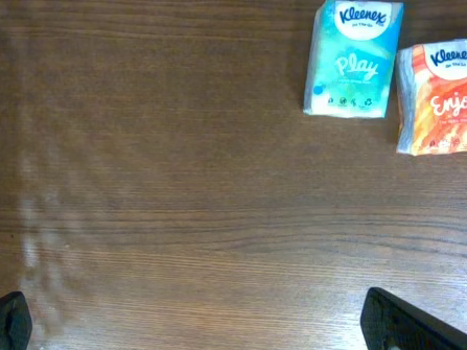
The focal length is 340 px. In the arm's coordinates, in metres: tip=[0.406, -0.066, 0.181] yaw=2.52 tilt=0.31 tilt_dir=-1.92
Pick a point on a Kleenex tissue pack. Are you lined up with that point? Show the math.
Kleenex tissue pack: pixel (356, 25)
Where the gripper would land: (217, 193)
Offset right in the picture ≈ 0.093 m
Offset up in the picture ≈ 0.121 m
Picture right, in the arm's axes = (cos(yaw), sin(yaw)) = (cos(2.52), sin(2.52)) = (-0.813, 0.582)
Picture up, in the arm's axes = (-sin(yaw), cos(yaw)) = (-0.582, -0.813)
Move = offset right × picture right + offset up × picture up = 0.093 × (-0.813, 0.582) + 0.121 × (-0.582, -0.813) = (-0.146, -0.044) m
Goal = tip + move = (0.406, -0.066) + (-0.146, -0.044) = (0.260, -0.110) m
Length of the move = √((-0.146)² + (-0.044)²) = 0.152 m
Lined up (within 0.02 m)? 0.152 ≥ 0.02, so no
